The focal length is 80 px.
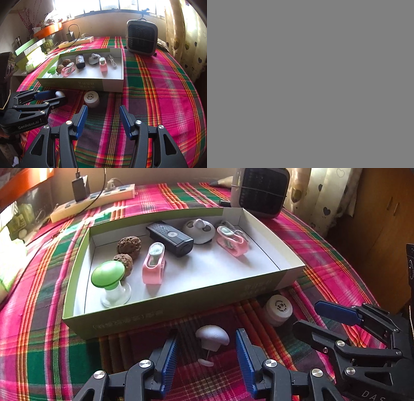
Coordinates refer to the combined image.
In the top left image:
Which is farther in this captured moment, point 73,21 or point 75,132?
point 73,21

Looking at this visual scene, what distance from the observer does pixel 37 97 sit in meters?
0.129

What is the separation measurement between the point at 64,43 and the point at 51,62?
1.023ft

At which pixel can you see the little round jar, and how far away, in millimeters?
(91,99), 136 millimeters

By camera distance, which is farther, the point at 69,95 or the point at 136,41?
the point at 136,41

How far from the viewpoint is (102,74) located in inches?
8.05

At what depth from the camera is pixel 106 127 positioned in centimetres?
11.5

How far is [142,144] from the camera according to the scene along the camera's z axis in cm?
4.4

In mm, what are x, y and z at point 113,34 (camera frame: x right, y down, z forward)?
(76, -385, 531)

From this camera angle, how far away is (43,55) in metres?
0.369

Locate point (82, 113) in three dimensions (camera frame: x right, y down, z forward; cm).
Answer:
(-2.6, 3.8, 9.4)

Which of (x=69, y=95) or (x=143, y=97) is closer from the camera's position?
(x=143, y=97)

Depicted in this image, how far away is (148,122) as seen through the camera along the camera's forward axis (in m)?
0.109

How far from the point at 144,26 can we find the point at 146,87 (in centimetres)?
20.0

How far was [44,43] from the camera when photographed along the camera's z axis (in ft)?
1.592

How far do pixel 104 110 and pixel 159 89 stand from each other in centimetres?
13.1

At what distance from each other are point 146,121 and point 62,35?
2.763 feet

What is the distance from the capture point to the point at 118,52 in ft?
0.789
